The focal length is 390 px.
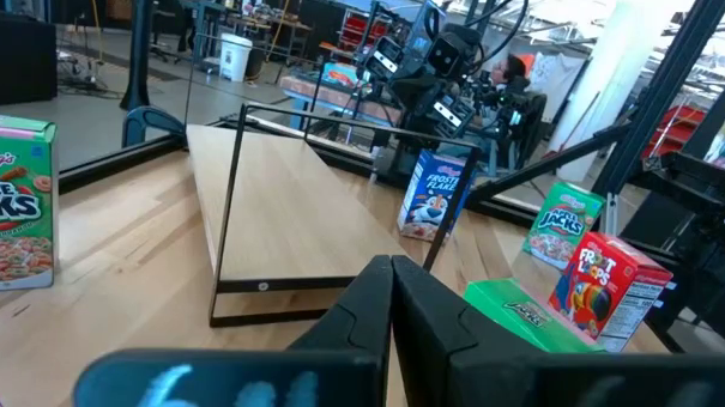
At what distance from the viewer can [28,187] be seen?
0.856 feet

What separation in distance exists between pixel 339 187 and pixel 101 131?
3.07m

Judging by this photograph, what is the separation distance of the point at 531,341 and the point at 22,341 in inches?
12.46

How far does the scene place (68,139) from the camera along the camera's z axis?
8.536ft

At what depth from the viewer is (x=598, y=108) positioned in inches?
179.22

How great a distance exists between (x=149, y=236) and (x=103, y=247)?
0.04 m

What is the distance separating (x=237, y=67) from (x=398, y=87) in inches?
178.87

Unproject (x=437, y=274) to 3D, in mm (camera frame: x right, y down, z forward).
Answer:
(95, 90, 490)

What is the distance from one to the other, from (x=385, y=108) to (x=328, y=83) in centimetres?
31.1

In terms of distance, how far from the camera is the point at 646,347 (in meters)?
0.46

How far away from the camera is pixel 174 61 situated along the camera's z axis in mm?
4689

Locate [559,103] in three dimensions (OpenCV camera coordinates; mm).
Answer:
(2412, -1228, 4766)

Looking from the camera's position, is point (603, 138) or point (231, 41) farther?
point (231, 41)

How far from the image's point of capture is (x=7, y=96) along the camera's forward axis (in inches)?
110.37

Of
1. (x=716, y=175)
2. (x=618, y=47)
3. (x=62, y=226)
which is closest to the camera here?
(x=62, y=226)

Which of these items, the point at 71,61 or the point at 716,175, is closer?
the point at 716,175

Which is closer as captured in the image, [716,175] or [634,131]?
[634,131]

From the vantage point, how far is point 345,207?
1.587ft

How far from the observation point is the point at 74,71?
148.55 inches

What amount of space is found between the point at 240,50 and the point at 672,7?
475.0cm

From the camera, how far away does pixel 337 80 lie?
76.31 inches

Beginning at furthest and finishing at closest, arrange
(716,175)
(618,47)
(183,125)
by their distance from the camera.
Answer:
1. (618,47)
2. (716,175)
3. (183,125)

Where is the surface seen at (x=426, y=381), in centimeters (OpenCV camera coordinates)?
(1.2, 3.4, 7.3)
